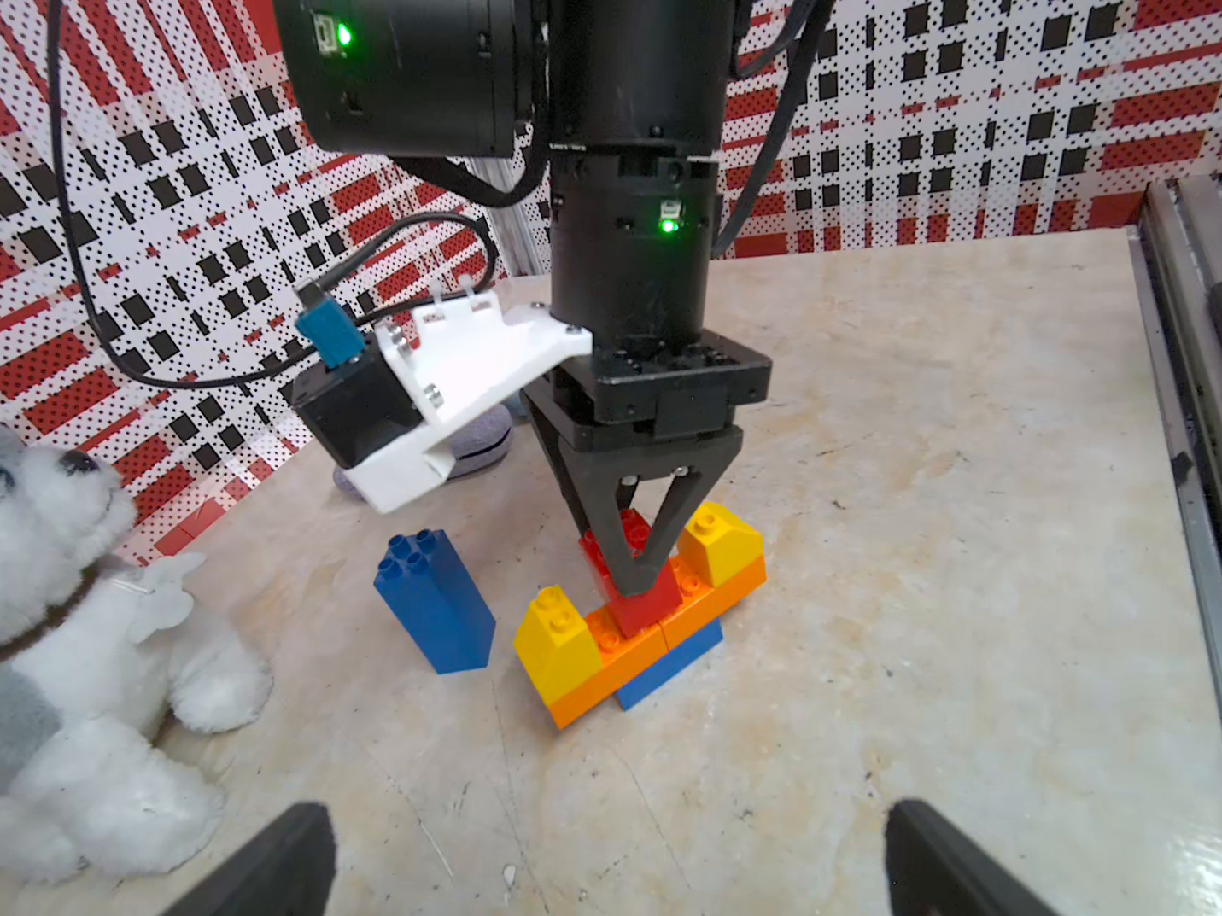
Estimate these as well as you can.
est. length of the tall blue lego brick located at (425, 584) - 0.086m
